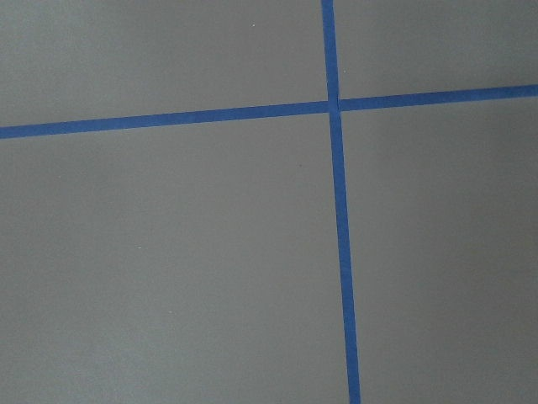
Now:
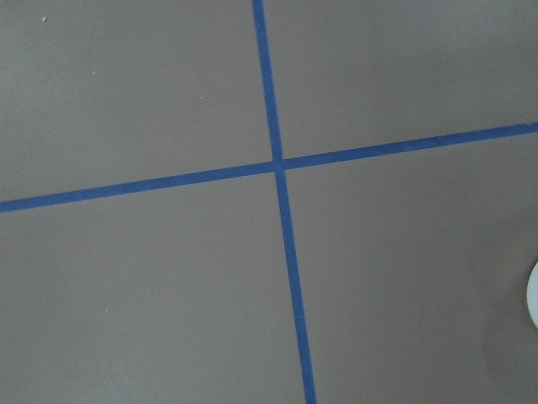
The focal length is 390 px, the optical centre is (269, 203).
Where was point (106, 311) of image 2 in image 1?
[140, 249]
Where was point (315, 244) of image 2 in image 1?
[367, 194]
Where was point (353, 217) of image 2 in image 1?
[411, 168]
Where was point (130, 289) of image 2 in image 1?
[167, 228]
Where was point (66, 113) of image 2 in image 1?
[109, 33]
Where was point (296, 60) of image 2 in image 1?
out of view
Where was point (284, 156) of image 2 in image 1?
[341, 97]
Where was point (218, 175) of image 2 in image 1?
[268, 112]
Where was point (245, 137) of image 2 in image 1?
[300, 72]
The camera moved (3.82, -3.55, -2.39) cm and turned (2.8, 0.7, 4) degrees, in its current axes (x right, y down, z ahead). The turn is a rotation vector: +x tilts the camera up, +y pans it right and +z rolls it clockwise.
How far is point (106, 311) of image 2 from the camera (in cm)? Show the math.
Same point in image 1: (140, 249)
Lens distortion: small
With the camera's turn undone = (140, 249) rotated by (-2.8, -0.7, -4) degrees = (138, 278)
Shift in y = 278 - 311 = -33 px
Pixels from centre = 278 - 203 = 75 px
Depth = (focal length × move down - pixels from centre × move ahead) / shift = (390 × (-3.55) - 75 × (-2.39)) / (-33) = (-1384.5 - (-179.25)) / (-33) = -1205.25 / (-33) = 36.5 cm
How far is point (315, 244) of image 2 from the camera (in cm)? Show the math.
Same point in image 1: (367, 194)
Lens distortion: small
With the camera's turn undone = (367, 194) rotated by (-2.8, -0.7, -4) degrees = (362, 206)
Shift in x = 362 - 315 = 47 px
Pixels from centre = 362 - 269 = 93 px
Depth = (focal length × move right - pixels from centre × move ahead) / shift = (390 × 3.82 - 93 × (-2.39)) / 47 = (1489.8 - (-222.27)) / 47 = 1712.07 / 47 = 36.4 cm
